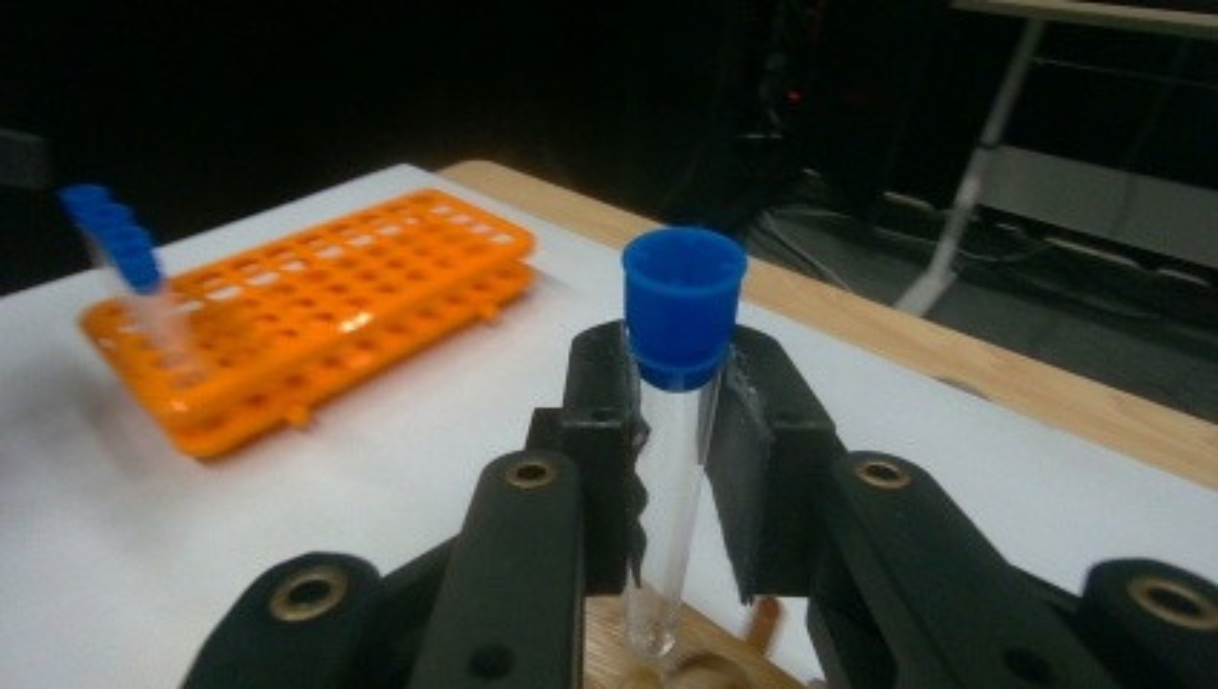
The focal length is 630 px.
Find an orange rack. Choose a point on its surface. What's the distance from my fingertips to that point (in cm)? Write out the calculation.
Where the fingertips would meet: at (657, 379), depth ≈ 11.2 cm
Orange rack: at (323, 305), depth ≈ 35.6 cm
Ahead = object depth − fingertip depth = 35.6 − 11.2 = 24.4 cm
Right of the fingertips ≈ -17.1 cm
Down from the fingertips ≈ -2.8 cm
Total distance = √(ahead² + right² + down²) = √(24.4² + (-17.1)² + (-2.8)²) = 29.9 cm
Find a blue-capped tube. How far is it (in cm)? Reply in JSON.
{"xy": [682, 265], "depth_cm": 7.5}
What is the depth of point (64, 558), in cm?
27.6
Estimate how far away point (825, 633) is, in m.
0.071
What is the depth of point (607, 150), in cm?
163.4
